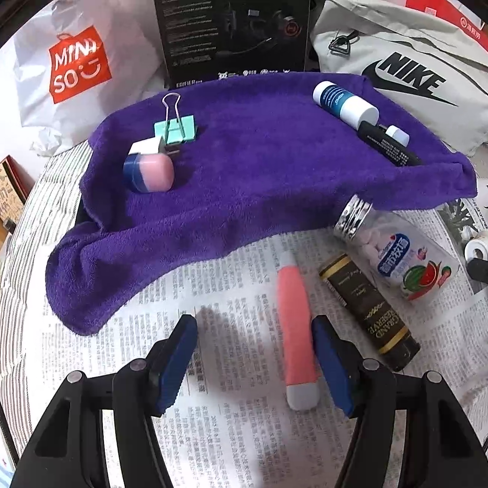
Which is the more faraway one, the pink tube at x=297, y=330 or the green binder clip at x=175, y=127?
the green binder clip
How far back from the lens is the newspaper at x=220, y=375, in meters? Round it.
approximately 0.11 meters
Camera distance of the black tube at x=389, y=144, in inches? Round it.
approximately 7 inches
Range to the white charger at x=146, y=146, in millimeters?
approximately 158 millimeters
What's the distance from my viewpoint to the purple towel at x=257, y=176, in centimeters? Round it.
approximately 17 centimeters
